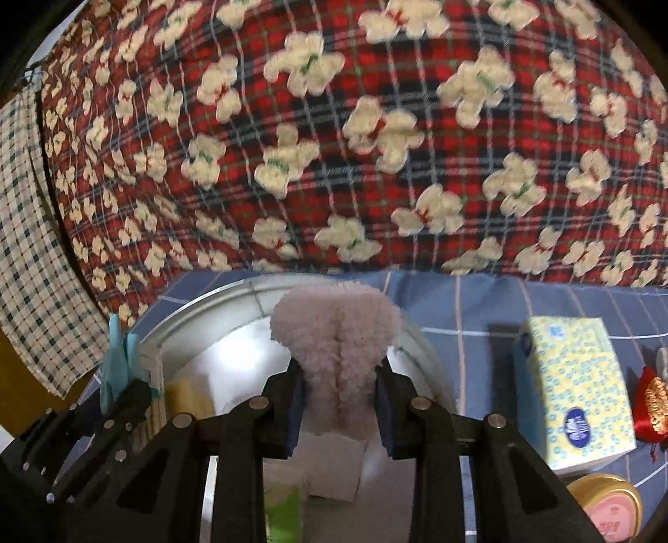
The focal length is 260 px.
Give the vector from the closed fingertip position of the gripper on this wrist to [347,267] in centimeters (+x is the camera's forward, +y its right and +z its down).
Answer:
(19.7, 1.2, -6.2)

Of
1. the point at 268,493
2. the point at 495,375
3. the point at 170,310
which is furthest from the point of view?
the point at 170,310

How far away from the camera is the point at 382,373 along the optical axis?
9.5cm

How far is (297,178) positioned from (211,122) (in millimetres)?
123

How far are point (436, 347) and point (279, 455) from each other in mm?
194

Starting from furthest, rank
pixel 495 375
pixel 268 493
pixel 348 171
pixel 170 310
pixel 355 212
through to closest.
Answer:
pixel 170 310 > pixel 355 212 > pixel 348 171 > pixel 495 375 > pixel 268 493

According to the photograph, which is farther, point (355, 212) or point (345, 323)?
point (355, 212)

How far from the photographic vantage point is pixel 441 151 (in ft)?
0.66

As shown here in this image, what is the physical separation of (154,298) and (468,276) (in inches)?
25.87

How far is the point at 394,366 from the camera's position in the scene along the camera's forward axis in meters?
0.19

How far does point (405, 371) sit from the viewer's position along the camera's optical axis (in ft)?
0.62

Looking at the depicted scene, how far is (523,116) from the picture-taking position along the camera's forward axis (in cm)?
15.0

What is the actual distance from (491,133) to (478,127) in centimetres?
1.5

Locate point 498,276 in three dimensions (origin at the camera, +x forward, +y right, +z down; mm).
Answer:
(280, 205, -14)

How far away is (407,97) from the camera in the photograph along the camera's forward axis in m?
0.17

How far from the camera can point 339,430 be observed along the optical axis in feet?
0.33

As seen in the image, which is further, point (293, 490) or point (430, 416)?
point (293, 490)

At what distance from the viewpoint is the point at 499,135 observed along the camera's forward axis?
0.17 m

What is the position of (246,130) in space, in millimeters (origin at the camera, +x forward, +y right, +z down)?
(218, -93, -163)

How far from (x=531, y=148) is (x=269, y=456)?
30.0 centimetres

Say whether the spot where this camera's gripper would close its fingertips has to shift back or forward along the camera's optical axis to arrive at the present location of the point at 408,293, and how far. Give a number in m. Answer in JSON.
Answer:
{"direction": "forward", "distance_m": 0.157}

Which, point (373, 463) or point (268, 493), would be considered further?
point (373, 463)

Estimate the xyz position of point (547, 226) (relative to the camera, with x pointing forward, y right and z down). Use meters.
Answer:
(0.219, 0.245, -0.072)

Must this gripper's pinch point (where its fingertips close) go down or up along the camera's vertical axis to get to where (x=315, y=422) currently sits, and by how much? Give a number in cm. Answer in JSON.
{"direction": "down", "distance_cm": 2.1}

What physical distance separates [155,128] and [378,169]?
293 millimetres

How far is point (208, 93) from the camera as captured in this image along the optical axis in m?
0.19

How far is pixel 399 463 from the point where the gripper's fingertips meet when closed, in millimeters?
84
